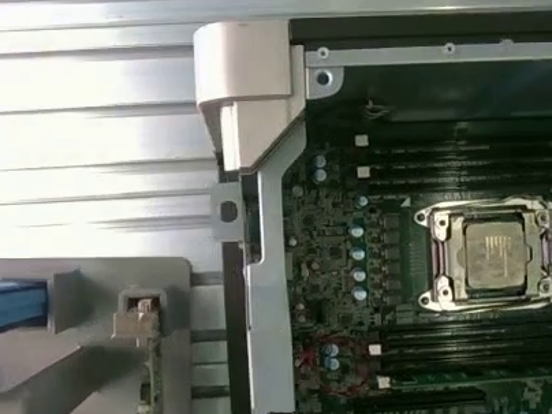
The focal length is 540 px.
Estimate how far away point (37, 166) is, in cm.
37.4
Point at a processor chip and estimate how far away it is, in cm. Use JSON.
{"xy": [496, 252], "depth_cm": 35.8}
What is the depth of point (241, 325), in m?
0.358
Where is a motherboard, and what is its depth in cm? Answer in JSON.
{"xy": [469, 258], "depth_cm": 35.7}
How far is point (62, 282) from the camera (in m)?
0.342
